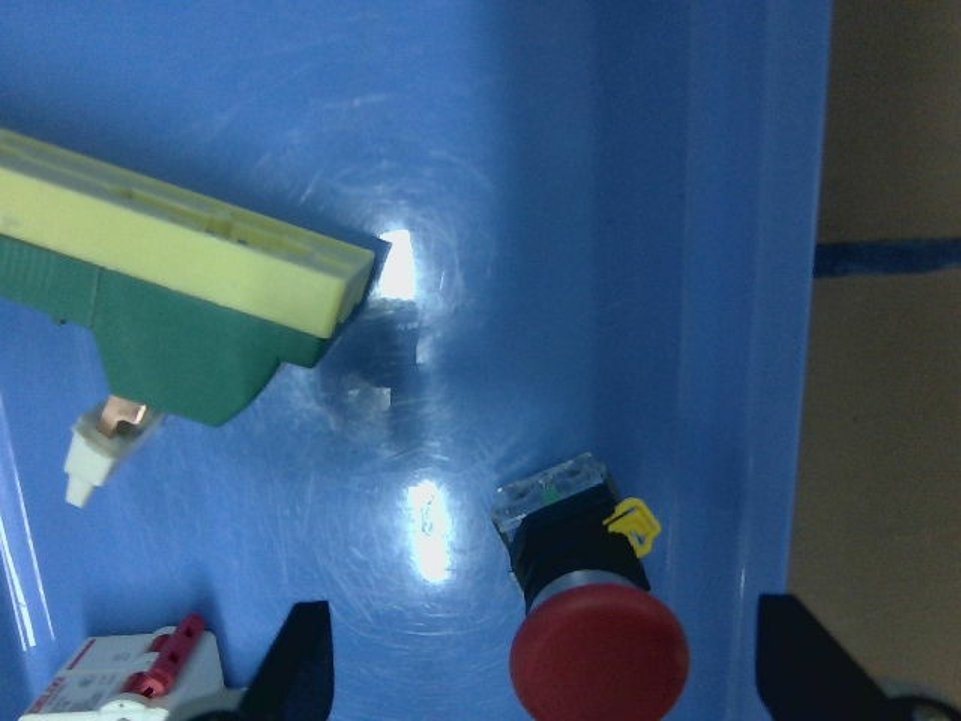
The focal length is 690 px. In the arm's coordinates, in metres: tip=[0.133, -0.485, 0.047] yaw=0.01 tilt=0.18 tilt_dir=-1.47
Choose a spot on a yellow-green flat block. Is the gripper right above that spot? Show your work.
Yellow-green flat block: at (180, 271)
Where the gripper would land: (538, 612)
Error right in the picture ~ -0.072 m
Error up in the picture ~ 0.080 m
Picture right, in the arm's axes = (cos(yaw), sin(yaw)) = (cos(0.01), sin(0.01)) = (1.000, 0.010)
Picture up, in the arm's axes = (-sin(yaw), cos(yaw)) = (-0.010, 1.000)
Move = error right * picture right + error up * picture up = -0.072 * (1.000, 0.010) + 0.080 * (-0.010, 1.000) = (-0.073, 0.079) m
Goal = tip + move = (0.133, -0.485) + (-0.073, 0.079) = (0.060, -0.406) m
Length of the move = sqrt((-0.073)**2 + 0.079**2) = 0.108 m
Lined up (within 0.02 m)? 0.108 >= 0.02, so no
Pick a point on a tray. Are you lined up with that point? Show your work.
Tray: at (601, 181)
Where the gripper would land: (538, 612)
Error right in the picture ~ 0.020 m
Error up in the picture ~ 0.095 m
Picture right, in the arm's axes = (cos(yaw), sin(yaw)) = (cos(0.01), sin(0.01)) = (1.000, 0.010)
Picture up, in the arm's axes = (-sin(yaw), cos(yaw)) = (-0.010, 1.000)
Move = error right * picture right + error up * picture up = 0.020 * (1.000, 0.010) + 0.095 * (-0.010, 1.000) = (0.019, 0.095) m
Goal = tip + move = (0.133, -0.485) + (0.019, 0.095) = (0.152, -0.390) m
Length of the move = sqrt(0.019**2 + 0.095**2) = 0.097 m
Lined up (within 0.02 m)? 0.097 >= 0.02, so no
